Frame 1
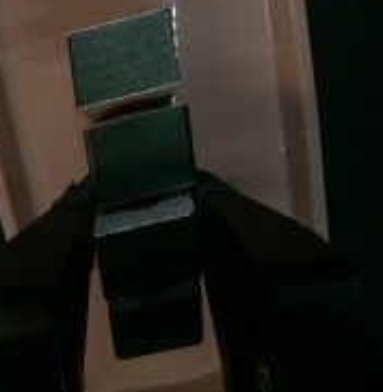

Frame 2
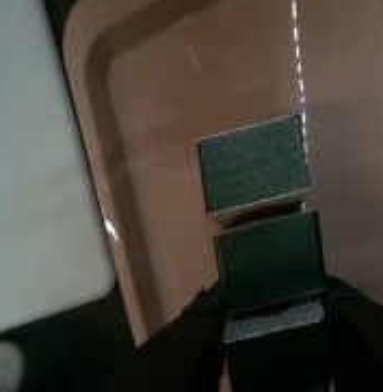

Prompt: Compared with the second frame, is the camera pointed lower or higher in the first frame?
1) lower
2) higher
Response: 1

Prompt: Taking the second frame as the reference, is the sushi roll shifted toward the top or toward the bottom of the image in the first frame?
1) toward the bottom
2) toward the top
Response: 2

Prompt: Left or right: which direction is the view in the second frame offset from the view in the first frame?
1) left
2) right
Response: 1

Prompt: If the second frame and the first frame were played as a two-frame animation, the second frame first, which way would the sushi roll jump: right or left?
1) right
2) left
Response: 2

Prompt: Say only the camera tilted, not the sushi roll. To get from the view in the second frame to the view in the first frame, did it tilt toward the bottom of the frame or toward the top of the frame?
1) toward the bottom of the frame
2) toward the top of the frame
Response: 1

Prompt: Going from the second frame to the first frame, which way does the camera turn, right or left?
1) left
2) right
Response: 2

